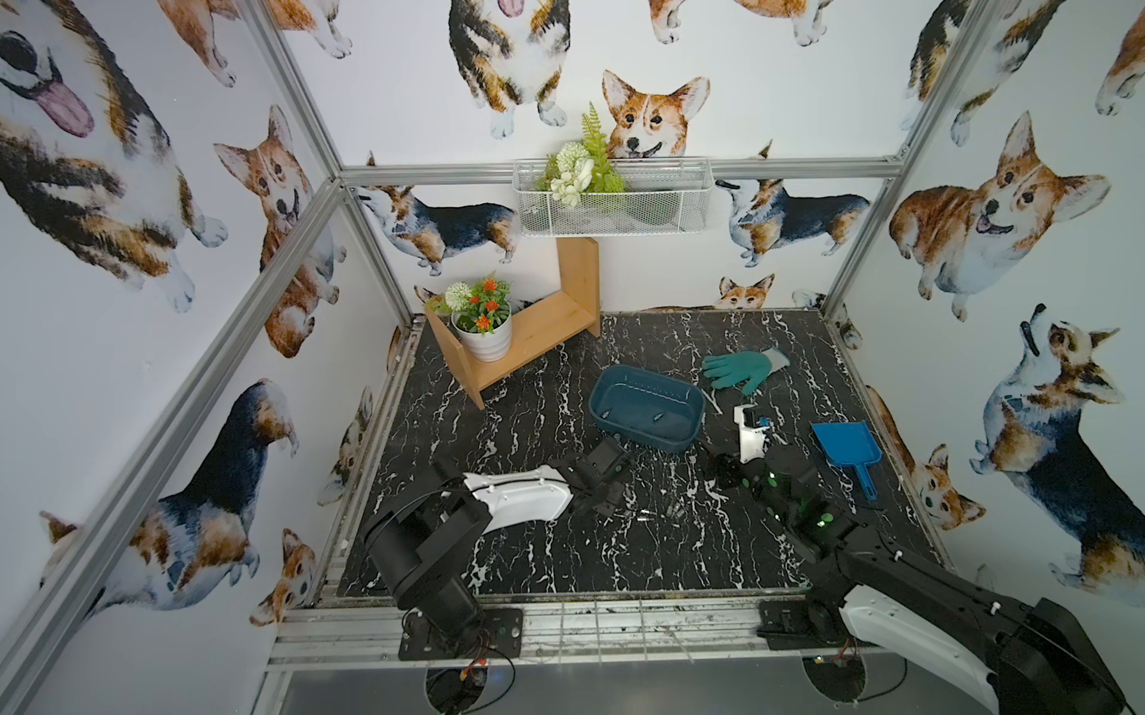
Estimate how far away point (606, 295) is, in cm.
123.2
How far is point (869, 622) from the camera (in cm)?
60.3
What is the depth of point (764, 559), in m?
0.832
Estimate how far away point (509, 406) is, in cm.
105.4
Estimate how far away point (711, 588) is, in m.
0.801
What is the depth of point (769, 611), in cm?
76.7
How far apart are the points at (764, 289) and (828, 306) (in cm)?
19.5
